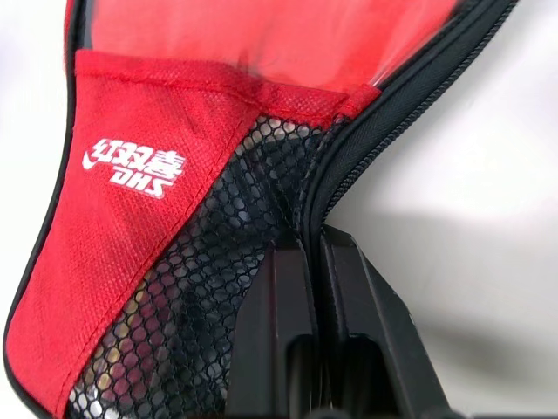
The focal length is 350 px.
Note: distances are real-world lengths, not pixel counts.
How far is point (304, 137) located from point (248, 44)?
0.043 m

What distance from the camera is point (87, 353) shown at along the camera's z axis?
9.3 centimetres

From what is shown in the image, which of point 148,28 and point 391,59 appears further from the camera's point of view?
point 148,28

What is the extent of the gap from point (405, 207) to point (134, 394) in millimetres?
92

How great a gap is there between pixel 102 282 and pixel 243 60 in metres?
0.082

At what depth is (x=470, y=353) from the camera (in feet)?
0.313

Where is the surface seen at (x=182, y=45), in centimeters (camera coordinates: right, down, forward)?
(-3.3, -5.8, 12.2)

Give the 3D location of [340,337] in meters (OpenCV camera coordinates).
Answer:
(0.012, 0.023, 0.061)

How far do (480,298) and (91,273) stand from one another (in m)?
0.113

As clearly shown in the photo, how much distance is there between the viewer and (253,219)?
0.317 feet

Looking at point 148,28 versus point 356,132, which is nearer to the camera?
point 356,132

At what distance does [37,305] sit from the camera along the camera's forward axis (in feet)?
0.361

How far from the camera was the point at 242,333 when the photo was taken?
0.061 metres

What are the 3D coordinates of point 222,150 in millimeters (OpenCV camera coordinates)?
(-15, -17, 100)

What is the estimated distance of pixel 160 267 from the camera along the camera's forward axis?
0.097 metres

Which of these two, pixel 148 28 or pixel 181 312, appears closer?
pixel 181 312

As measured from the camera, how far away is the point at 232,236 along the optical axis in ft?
0.320

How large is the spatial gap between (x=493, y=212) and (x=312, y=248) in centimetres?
5.7

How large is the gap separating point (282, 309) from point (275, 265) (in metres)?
0.013

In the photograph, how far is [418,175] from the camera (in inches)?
4.21

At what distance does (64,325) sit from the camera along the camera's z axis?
0.329 ft
